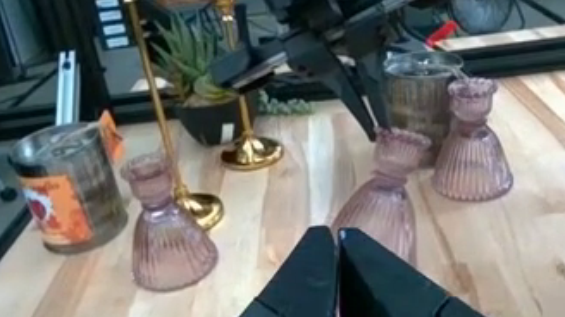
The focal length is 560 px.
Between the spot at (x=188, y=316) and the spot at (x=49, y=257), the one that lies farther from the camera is the spot at (x=49, y=257).
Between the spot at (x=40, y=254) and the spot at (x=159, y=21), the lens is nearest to the spot at (x=40, y=254).
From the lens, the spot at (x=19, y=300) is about 43.3 centimeters away.
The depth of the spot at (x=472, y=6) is 316.3 centimeters.
